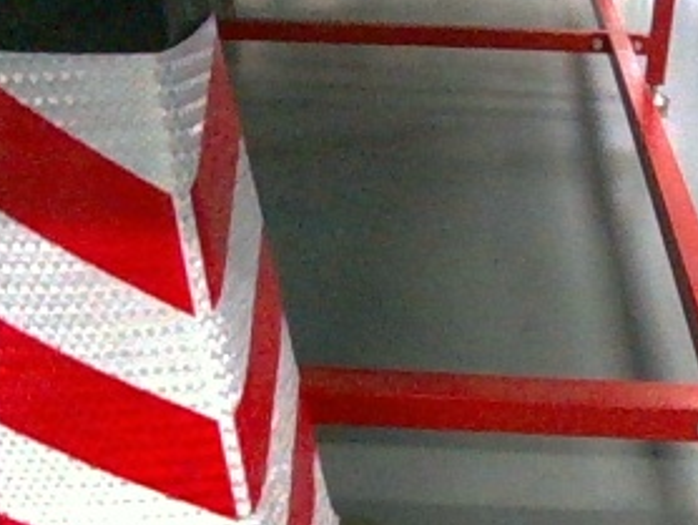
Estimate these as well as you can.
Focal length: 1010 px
I need the depth offset of point (x=661, y=355) relative to point (x=64, y=312), please.
(a) 622 millimeters (b) 354 millimeters
=> (a)
Straight-line distance, point (x=76, y=111) to point (x=166, y=312)?
(a) 56 millimeters (b) 213 millimeters (c) 110 millimeters (d) 414 millimeters
=> (c)
Find the depth of point (x=161, y=66).
(a) 1066 millimeters (b) 510 millimeters (c) 2227 millimeters
=> (b)
i need the depth for point (x=76, y=111)
(a) 246 millimeters (b) 1084 millimeters (c) 516 millimeters
=> (c)
Quick one: depth of point (x=31, y=315)?
(a) 550 millimeters (b) 53 millimeters (c) 253 millimeters (d) 116 millimeters
=> (a)
Depth of point (x=166, y=312) from the viewer?
(a) 543 millimeters (b) 1060 millimeters (c) 4037 millimeters (d) 2069 millimeters
=> (a)
How far is point (x=139, y=154) from me, looking through this camera?
(a) 319 millimeters (b) 121 millimeters (c) 519 millimeters (d) 196 millimeters
=> (c)
